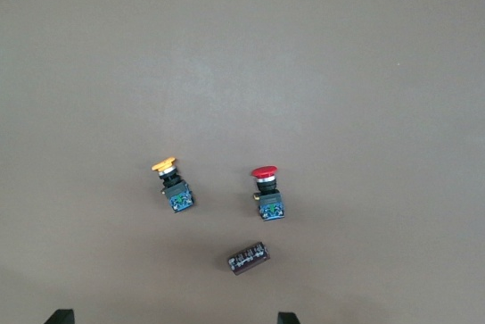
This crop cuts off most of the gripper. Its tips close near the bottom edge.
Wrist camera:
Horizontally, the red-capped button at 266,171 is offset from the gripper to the right.
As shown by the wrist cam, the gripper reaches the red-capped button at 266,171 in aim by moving up.
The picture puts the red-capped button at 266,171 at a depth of 516 mm.
